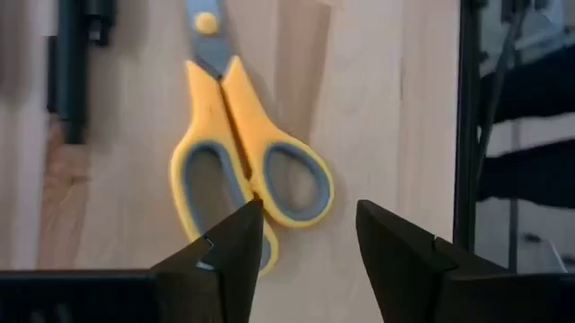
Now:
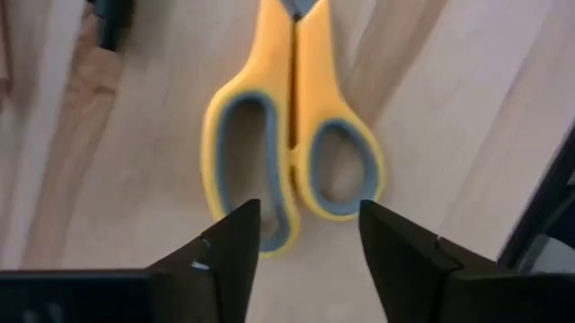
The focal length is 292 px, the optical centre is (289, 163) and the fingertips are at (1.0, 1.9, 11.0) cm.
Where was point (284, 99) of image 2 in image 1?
[230, 141]
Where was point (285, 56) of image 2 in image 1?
[220, 108]
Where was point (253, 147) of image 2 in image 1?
[217, 187]
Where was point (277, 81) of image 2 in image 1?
[219, 129]
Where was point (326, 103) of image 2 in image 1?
[264, 131]
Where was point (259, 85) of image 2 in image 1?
[206, 134]
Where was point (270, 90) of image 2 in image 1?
[217, 136]
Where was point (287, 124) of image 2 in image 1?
[239, 161]
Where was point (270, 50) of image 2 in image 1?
[207, 107]
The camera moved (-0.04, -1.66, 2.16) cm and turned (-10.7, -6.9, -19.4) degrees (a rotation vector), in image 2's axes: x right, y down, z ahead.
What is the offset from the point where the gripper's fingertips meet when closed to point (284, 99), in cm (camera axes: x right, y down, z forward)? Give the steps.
Match in image 1: (230, 141)
Lens distortion: small
Without the rotation = (230, 141) rotated by (10.7, 6.9, 19.4) degrees = (284, 73)
Shift in y = 73 - 99 = -26 px
Pixels from centre = 73 - 163 = -90 px
Depth = (focal length * move down - pixels from centre * move ahead) / shift = (292 * (-1.66) - (-90) * 2.16) / (-26) = (-484.72 - (-194.4)) / (-26) = -290.32 / (-26) = 11.2 cm
Right of the camera = (x - centre x) * depth / focal length = (284 - 289) * 11.2 / 292 = -0.2 cm
Down from the camera = (y - centre y) * depth / focal length = (99 - 163) * 11.2 / 292 = -2.5 cm
Offset = (right, down, depth) - fingertips = (-0.2, -2.5, 11.2) - (1.0, 1.9, 11.0) = (-1.2, -4.4, 0.2) cm
Between the fingers? no
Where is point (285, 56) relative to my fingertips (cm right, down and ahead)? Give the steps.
Match in image 1: (220, 108)
Lens distortion: small
Without the rotation = (220, 108) rotated by (10.7, 6.9, 19.4) degrees = (285, 36)
Shift in y = 36 - 56 = -20 px
Pixels from centre = 36 - 163 = -127 px
Depth = (focal length * move down - pixels from centre * move ahead) / shift = (292 * (-1.66) - (-127) * 2.16) / (-20) = (-484.72 - (-274.32)) / (-20) = -210.4 / (-20) = 10.5 cm
Right of the camera = (x - centre x) * depth / focal length = (285 - 289) * 10.5 / 292 = -0.1 cm
Down from the camera = (y - centre y) * depth / focal length = (56 - 163) * 10.5 / 292 = -3.8 cm
Offset = (right, down, depth) - fingertips = (-0.1, -3.8, 10.5) - (1.0, 1.9, 11.0) = (-1.1, -5.7, -0.5) cm
Between the fingers? no
